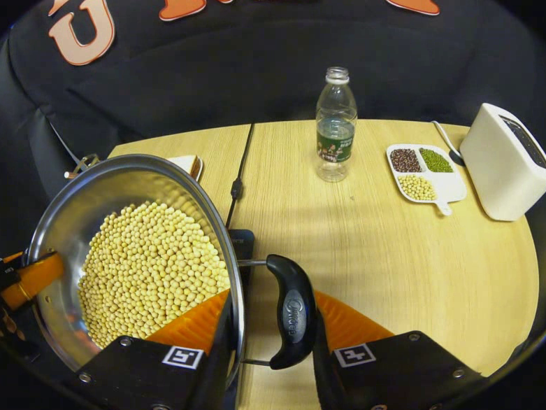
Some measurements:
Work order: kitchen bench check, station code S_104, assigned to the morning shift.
Operator: am i right that the wooden table near (411, 274) is further from camera than point (173, 94)
Robot: no
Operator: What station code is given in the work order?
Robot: The station code in the work order is S_104.
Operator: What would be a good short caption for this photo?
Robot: Gripper tilting a container over a table
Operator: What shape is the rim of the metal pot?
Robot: The rim of the metal pot is round.
Operator: What's the depth to point (339, 345) (cm)? Roughly is fine.
Robot: 7 centimetres
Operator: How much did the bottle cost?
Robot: Can't tell from the photo
Operator: which one closer to camera, point (82, 229) or point (309, 79)?
Robot: point (82, 229)
